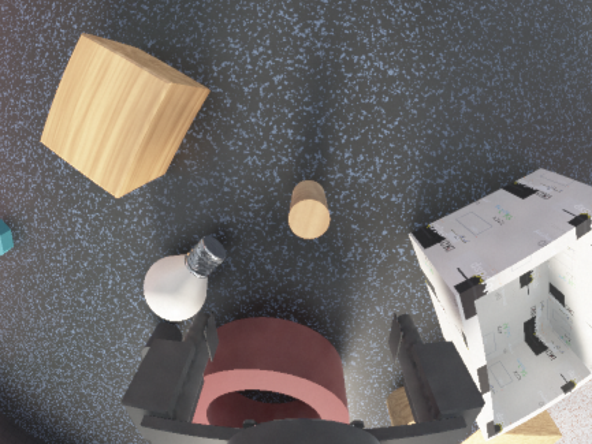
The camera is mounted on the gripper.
(1) distance from camera to the cylinder at [308, 211]?
Solution: 13.5 centimeters
(2) distance from camera to the cube at [120, 114]?
Solution: 10.8 centimeters
(3) distance from camera to the surface at [38, 302]?
Solution: 21.0 centimeters
(4) distance from camera to the nut at [3, 238]?
Solution: 17.9 centimeters
(5) distance from camera to the bulb at [182, 280]?
Solution: 15.8 centimeters
